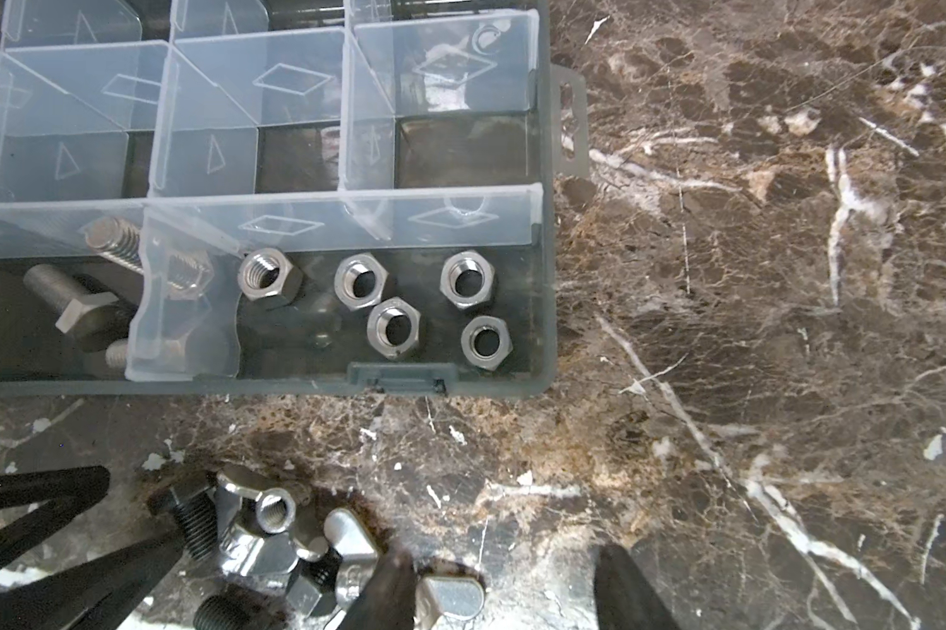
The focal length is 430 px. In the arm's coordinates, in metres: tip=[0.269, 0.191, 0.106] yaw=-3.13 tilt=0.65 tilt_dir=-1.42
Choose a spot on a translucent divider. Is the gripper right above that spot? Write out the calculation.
Translucent divider: at (182, 307)
Going straight down, the gripper lands at: (525, 489)
Error right in the picture ≈ -0.134 m
Error up in the picture ≈ 0.072 m
Picture right, in the arm's axes = (cos(yaw), sin(yaw)) = (cos(-3.13), sin(-3.13)) = (-1.000, -0.012)
Picture up, in the arm's axes = (-sin(yaw), cos(yaw)) = (0.012, -1.000)
Move = error right × picture right + error up × picture up = -0.134 × (-1.000, -0.012) + 0.072 × (0.012, -1.000) = (0.135, -0.070) m
Target = tip + move = (0.269, 0.191) + (0.135, -0.070) = (0.404, 0.121) m
Length of the move = √(0.135² + (-0.070)²) = 0.152 m
Lined up (within 0.02 m)? 0.152 ≥ 0.02, so no
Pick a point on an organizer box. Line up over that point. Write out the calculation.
Organizer box: at (547, 228)
Going straight down, the gripper lands at: (525, 489)
Error right in the picture ≈ 0.012 m
Error up in the picture ≈ 0.094 m
Picture right, in the arm's axes = (cos(yaw), sin(yaw)) = (cos(-3.13), sin(-3.13)) = (-1.000, -0.012)
Picture up, in the arm's axes = (-sin(yaw), cos(yaw)) = (0.012, -1.000)
Move = error right × picture right + error up × picture up = 0.012 × (-1.000, -0.012) + 0.094 × (0.012, -1.000) = (-0.011, -0.094) m
Target = tip + move = (0.269, 0.191) + (-0.011, -0.094) = (0.258, 0.097) m
Length of the move = √((-0.011)² + (-0.094)²) = 0.095 m
Lined up already (within 0.02 m)? 0.095 ≥ 0.02, so no
